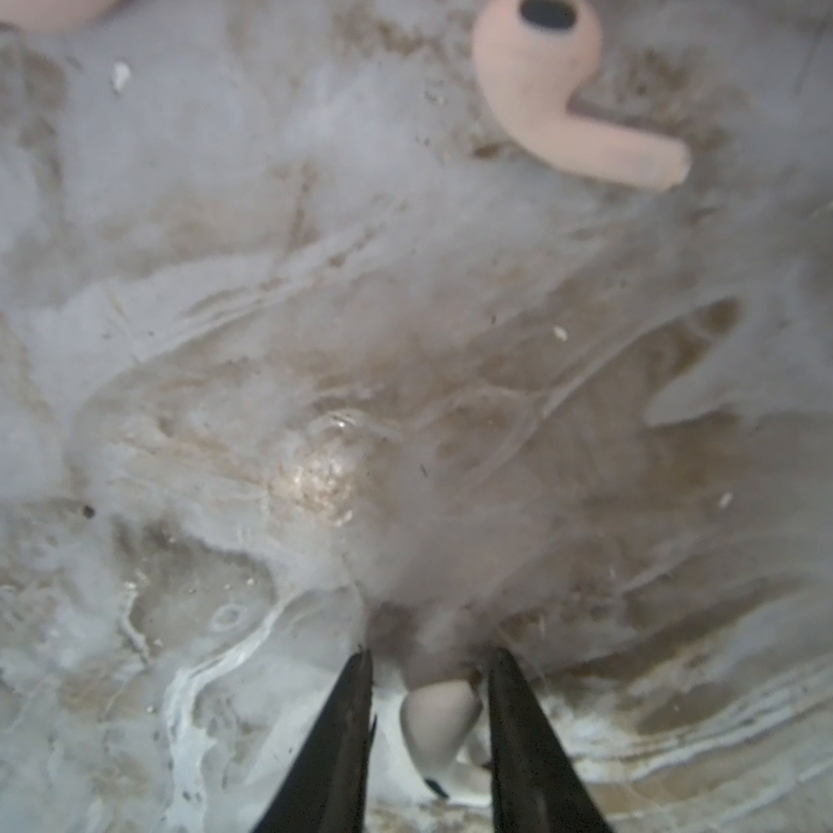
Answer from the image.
> How far away from the fingertips is the pale stemmed plastic earbud seen at [536, 39]? Report lengths in meters. Number only.
0.099
